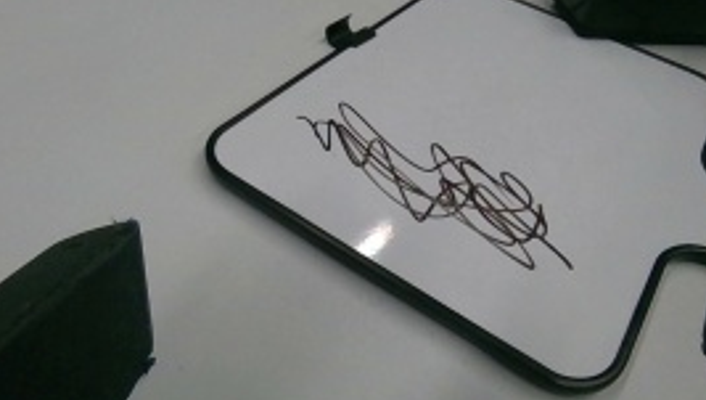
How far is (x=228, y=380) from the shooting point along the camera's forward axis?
16.4 centimetres

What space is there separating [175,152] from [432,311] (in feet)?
0.38

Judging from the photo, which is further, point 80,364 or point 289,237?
point 289,237

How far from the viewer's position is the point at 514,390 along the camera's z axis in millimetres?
166

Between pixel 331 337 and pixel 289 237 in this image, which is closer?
pixel 331 337

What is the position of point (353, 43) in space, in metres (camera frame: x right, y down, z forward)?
(0.000, -0.075, 0.276)

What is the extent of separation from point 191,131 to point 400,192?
88 millimetres

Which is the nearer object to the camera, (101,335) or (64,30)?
(101,335)

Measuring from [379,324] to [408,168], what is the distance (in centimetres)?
6.8

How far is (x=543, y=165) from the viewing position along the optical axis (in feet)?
0.75

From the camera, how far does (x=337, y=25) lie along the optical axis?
28.4 cm

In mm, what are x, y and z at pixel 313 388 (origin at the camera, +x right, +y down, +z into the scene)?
(-11, 53, 163)

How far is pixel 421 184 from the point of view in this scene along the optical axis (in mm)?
216

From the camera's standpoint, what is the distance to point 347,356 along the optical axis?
170 millimetres

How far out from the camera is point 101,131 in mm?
230

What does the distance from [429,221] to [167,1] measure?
7.44 inches

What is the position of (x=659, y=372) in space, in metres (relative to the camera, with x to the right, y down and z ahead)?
(0.095, 0.053, 0.172)

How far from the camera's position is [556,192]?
8.58 inches

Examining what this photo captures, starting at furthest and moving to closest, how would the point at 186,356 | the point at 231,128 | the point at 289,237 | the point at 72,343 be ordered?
the point at 231,128 > the point at 289,237 > the point at 186,356 > the point at 72,343

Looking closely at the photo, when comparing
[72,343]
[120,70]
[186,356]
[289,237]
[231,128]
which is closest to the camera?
[72,343]

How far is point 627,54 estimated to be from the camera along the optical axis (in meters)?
0.29

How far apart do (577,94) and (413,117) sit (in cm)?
8.2

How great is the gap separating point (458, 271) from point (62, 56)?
199 millimetres
